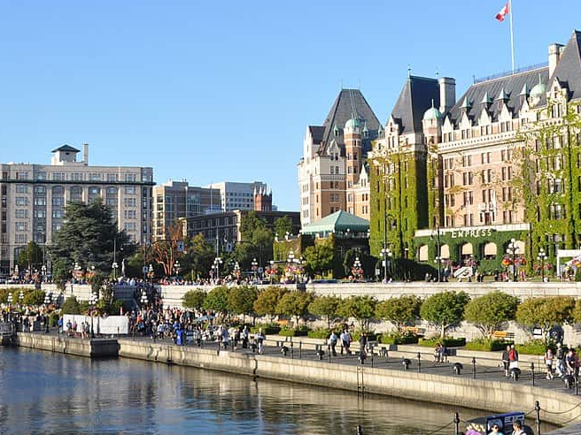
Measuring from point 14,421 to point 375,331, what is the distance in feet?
109

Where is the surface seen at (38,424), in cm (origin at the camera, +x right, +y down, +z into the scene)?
(-1382, 1139, 5184)

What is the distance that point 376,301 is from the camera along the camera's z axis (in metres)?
76.3

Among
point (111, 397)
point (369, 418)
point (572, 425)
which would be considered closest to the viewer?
point (572, 425)

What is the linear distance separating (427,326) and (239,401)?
19800 mm

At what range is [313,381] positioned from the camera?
63.1 meters

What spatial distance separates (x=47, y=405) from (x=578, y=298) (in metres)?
34.8

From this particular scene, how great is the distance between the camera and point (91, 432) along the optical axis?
48.7 m

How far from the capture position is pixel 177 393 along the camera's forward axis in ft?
208

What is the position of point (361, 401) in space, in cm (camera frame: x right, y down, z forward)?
(424, 1095, 5549)

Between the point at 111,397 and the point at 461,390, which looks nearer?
the point at 461,390

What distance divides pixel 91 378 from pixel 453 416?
34575 mm

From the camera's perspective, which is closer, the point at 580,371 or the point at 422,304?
the point at 580,371

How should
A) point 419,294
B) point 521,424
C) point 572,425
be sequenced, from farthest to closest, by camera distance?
point 419,294, point 572,425, point 521,424

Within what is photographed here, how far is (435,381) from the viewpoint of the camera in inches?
2087

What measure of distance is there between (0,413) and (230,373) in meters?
20.5

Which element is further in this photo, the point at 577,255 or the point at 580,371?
the point at 577,255

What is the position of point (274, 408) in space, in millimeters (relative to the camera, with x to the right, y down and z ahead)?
(-950, 11183, 54973)

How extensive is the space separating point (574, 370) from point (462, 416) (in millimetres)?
6656

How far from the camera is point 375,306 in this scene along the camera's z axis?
7487cm

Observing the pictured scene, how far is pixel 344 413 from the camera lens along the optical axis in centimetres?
5173

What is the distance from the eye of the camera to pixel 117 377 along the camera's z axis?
74.7 metres

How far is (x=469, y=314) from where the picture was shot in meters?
64.1
